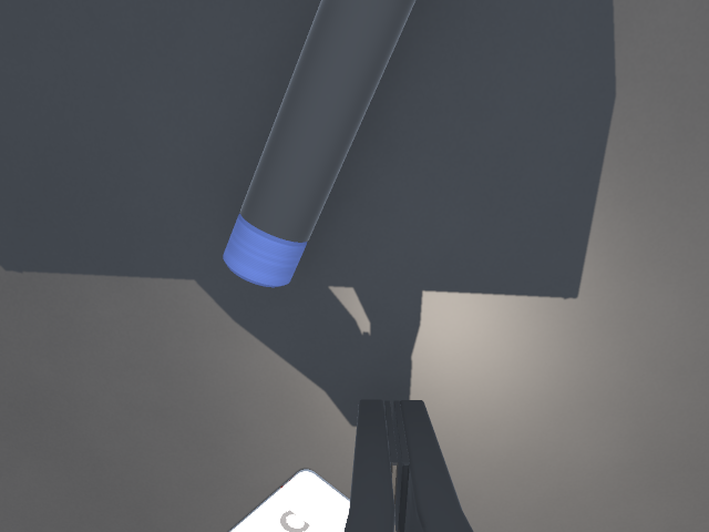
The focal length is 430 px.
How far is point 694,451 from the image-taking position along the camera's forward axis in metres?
0.113

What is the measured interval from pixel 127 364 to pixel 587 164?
11.9cm

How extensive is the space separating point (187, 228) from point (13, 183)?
4.0 centimetres

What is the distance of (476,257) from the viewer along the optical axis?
0.099m

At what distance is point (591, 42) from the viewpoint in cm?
8.5

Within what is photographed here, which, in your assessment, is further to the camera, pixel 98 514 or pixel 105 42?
pixel 98 514

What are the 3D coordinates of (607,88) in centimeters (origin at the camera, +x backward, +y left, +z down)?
(-8.7, -5.1, -3.6)

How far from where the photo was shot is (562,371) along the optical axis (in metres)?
0.107

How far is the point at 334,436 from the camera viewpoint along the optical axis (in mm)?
115

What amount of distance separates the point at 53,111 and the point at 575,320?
126 mm

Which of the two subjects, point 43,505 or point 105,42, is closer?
point 105,42

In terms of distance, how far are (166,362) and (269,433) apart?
1.29 inches

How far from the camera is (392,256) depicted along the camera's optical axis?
10.0 centimetres

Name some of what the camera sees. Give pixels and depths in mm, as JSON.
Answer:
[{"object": "marker", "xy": [312, 134], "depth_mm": 78}]

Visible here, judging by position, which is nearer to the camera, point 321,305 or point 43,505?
point 321,305

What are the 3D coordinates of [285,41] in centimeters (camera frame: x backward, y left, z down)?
(-8.7, 1.4, -4.5)

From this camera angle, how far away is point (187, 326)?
10.7 cm

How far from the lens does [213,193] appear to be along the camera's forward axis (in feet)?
0.318
